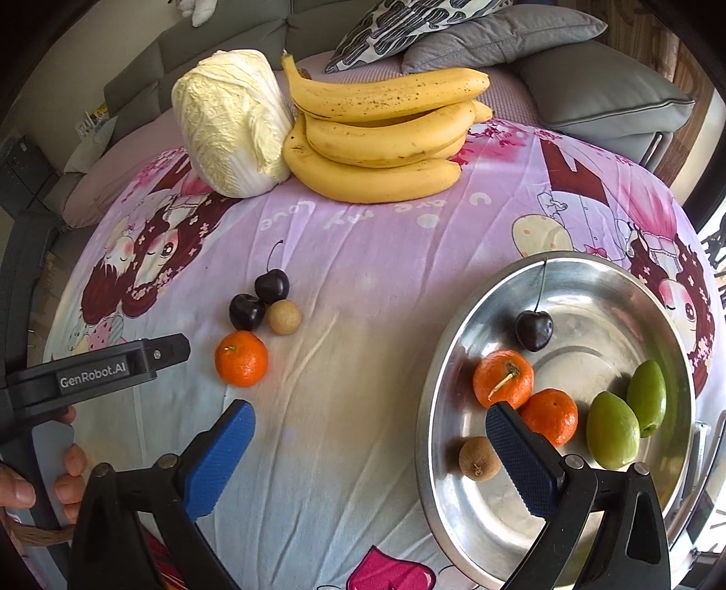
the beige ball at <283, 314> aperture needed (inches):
1.0
